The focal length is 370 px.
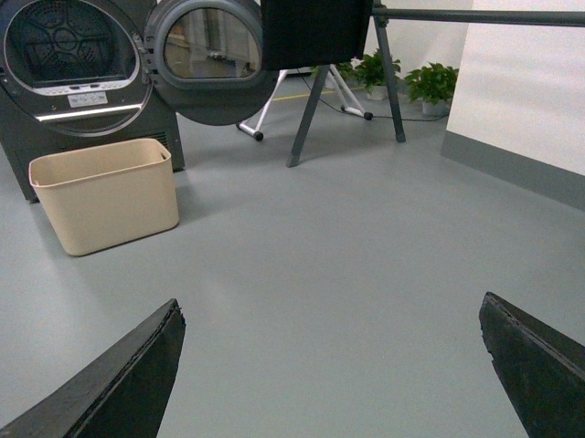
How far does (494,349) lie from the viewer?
93 mm

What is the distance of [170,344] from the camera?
9.1cm

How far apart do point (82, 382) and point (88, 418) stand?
10 mm

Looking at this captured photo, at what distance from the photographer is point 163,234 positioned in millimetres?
1173

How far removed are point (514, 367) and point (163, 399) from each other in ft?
0.279

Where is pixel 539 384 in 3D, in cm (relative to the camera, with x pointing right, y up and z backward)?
(5.4, -3.5, -7.8)

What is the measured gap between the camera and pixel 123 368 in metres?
0.073

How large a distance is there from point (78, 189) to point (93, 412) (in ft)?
3.482

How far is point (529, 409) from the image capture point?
0.082 metres

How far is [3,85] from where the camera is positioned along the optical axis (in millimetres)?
1116

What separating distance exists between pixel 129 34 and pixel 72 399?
141.2 cm

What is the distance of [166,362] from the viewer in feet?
0.292

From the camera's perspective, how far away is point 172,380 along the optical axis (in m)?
0.092

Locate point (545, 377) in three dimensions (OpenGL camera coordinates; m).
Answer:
(0.054, -0.033, -0.077)

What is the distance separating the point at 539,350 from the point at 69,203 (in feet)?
3.646

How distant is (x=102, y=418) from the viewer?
6.5 centimetres

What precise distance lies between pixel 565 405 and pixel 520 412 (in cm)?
1.4

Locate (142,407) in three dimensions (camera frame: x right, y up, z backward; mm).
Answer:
(-33, -40, -78)
